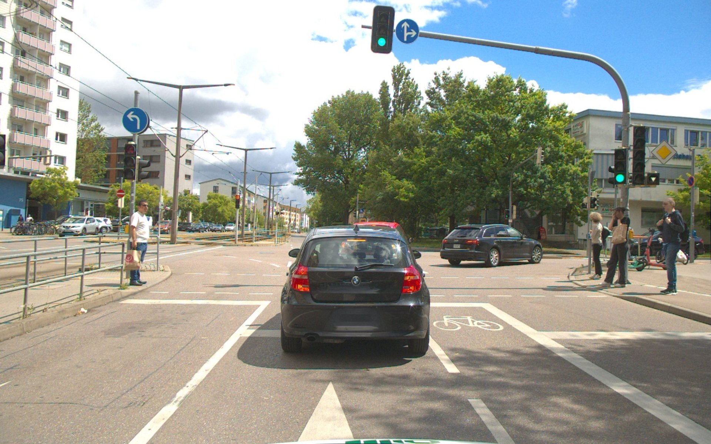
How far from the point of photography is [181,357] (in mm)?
6632

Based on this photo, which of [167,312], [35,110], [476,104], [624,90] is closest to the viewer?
[167,312]

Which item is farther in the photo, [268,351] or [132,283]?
[132,283]

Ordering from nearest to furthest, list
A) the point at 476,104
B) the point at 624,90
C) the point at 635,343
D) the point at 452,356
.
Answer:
the point at 452,356
the point at 635,343
the point at 624,90
the point at 476,104

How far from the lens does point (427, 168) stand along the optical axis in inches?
1993

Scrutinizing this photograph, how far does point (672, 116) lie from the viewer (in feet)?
160

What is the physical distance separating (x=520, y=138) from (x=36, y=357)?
37.4 meters

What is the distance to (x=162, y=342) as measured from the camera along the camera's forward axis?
23.8ft

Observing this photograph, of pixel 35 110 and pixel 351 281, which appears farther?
pixel 35 110

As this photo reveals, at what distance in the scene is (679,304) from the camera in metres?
10.4

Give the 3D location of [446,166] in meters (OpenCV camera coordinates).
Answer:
(6.85, -3.98, 48.23)

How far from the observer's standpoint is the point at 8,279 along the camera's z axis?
13768 millimetres

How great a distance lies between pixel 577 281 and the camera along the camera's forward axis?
15.3m

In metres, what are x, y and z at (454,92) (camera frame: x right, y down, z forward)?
(8.52, -10.95, 54.39)

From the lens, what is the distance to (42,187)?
51032 millimetres

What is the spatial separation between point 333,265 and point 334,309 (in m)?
0.43

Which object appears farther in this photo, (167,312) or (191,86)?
(191,86)

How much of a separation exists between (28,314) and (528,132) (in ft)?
122

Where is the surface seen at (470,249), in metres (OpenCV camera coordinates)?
(3.78, 1.02, 20.64)

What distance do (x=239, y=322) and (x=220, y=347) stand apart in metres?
1.89

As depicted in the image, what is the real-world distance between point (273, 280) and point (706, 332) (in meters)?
9.56

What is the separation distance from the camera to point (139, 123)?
46.5ft

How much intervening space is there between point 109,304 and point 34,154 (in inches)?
2755
